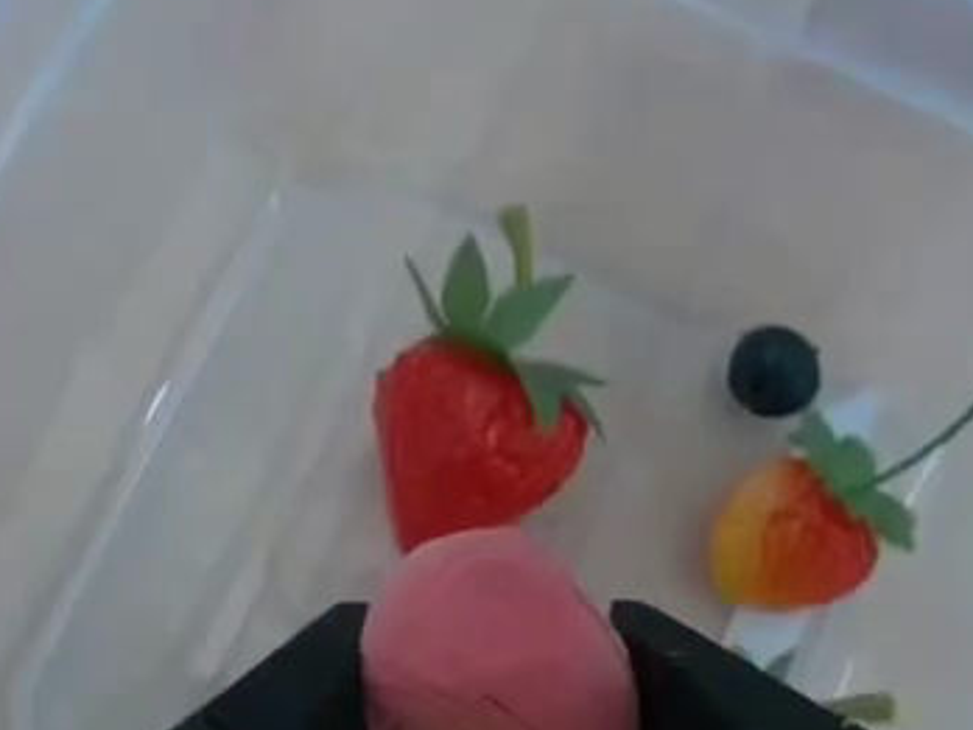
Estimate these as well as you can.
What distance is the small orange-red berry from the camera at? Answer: Approximately 14.6 cm.
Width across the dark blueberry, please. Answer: Maybe 1.5 cm.
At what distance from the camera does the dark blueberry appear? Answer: About 15.7 cm.
